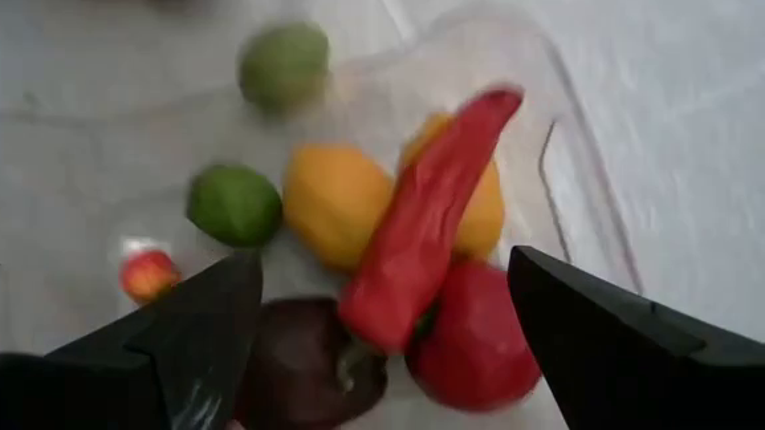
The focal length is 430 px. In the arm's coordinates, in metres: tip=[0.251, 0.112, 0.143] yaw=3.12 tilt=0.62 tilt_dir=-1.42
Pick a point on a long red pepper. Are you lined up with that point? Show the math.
Long red pepper: pixel (391, 289)
Where the gripper would land if it went straight down: (392, 280)
Error right in the image ≈ 0.000 m
Error up in the image ≈ -0.003 m
Image right, in the arm's axes = (cos(yaw), sin(yaw)) = (cos(3.12), sin(3.12)) = (-1.000, 0.022)
Image up, in the arm's axes = (-sin(yaw), cos(yaw)) = (-0.022, -1.000)
Move = error right × image right + error up × image up = 0.000 × (-1.000, 0.022) + (-0.003) × (-0.022, -1.000) = (0.000, 0.003) m
Goal = tip + move = (0.251, 0.112) + (0.000, 0.003) = (0.251, 0.115) m
Length of the move = √(0.000² + 0.003²) = 0.003 m
Lined up (within 0.02 m)? 0.003 < 0.02, so yes
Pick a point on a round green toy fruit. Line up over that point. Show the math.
Round green toy fruit: pixel (232, 198)
Where the gripper would land if it went straight down: (392, 280)
Error right in the image ≈ -0.080 m
Error up in the image ≈ 0.042 m
Image right, in the arm's axes = (cos(yaw), sin(yaw)) = (cos(3.12), sin(3.12)) = (-1.000, 0.022)
Image up, in the arm's axes = (-sin(yaw), cos(yaw)) = (-0.022, -1.000)
Move = error right × image right + error up × image up = -0.080 × (-1.000, 0.022) + 0.042 × (-0.022, -1.000) = (0.079, -0.044) m
Goal = tip + move = (0.251, 0.112) + (0.079, -0.044) = (0.330, 0.068) m
Length of the move = √(0.079² + (-0.044)²) = 0.090 m
Lined up to begin with (within 0.02 m)? 0.090 ≥ 0.02, so no
